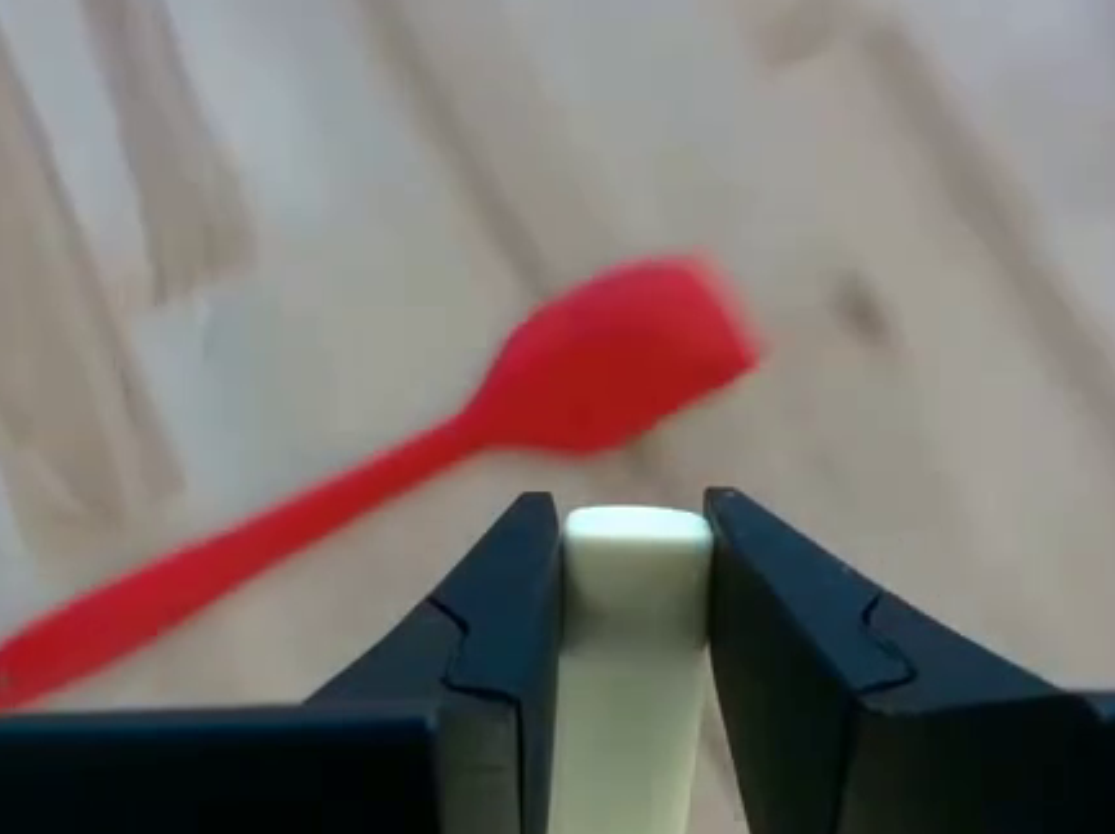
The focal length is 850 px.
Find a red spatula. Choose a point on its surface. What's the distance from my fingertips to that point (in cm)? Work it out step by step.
Where the fingertips would meet: at (647, 542), depth ≈ 10.9 cm
Red spatula: at (634, 343), depth ≈ 21.0 cm
Ahead = object depth − fingertip depth = 21.0 − 10.9 = 10.1 cm
Right of the fingertips ≈ 0.7 cm
Down from the fingertips ≈ -3.2 cm
Straight-line distance = √(ahead² + right² + down²) = √(10.1² + 0.7² + (-3.2)²) = 10.6 cm
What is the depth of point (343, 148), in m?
0.226
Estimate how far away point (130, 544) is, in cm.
21.1
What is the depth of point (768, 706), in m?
0.082
